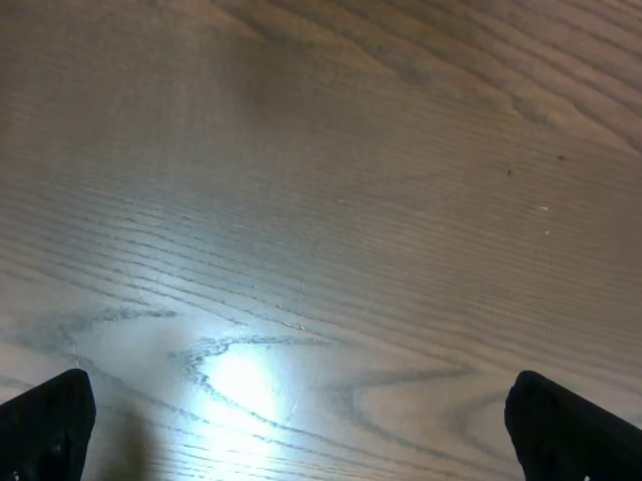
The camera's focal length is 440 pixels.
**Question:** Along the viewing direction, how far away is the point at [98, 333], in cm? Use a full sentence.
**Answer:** The camera's distance to the point at [98, 333] comes out to 27.5 cm.

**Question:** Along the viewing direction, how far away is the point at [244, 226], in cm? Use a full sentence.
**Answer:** The camera's distance to the point at [244, 226] comes out to 27.6 cm.

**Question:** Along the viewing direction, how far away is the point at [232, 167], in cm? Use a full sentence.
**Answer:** The camera's distance to the point at [232, 167] comes out to 26.7 cm.

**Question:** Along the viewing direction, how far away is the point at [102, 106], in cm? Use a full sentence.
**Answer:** The camera's distance to the point at [102, 106] comes out to 24.7 cm.

